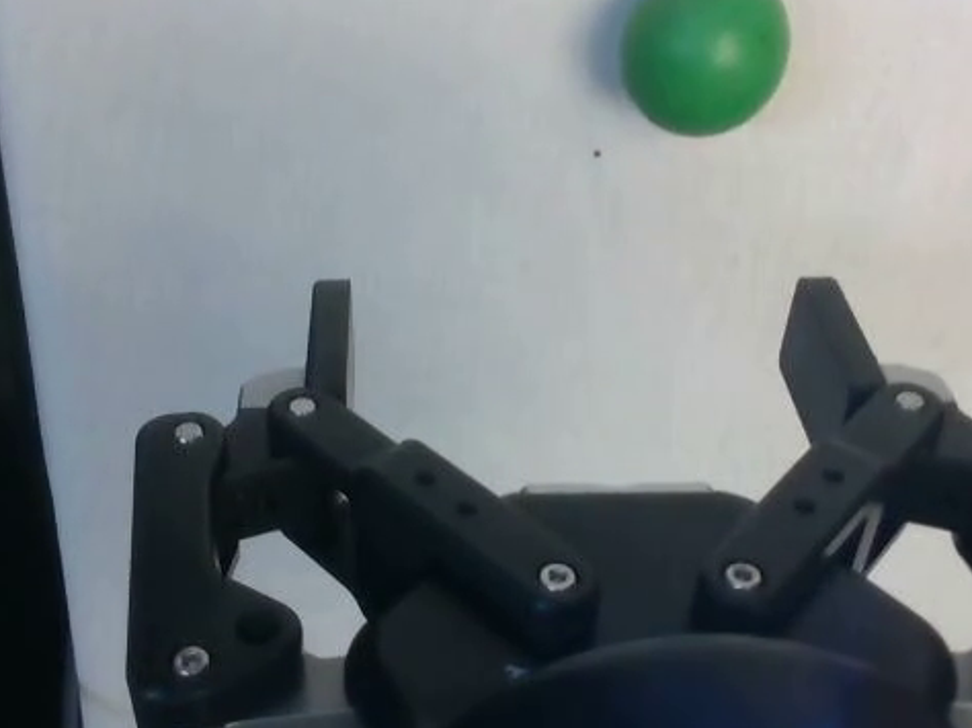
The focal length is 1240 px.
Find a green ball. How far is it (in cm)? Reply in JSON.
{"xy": [708, 37], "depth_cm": 31.4}
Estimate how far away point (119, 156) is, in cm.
39.6
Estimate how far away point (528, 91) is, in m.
0.368
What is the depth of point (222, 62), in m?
0.373
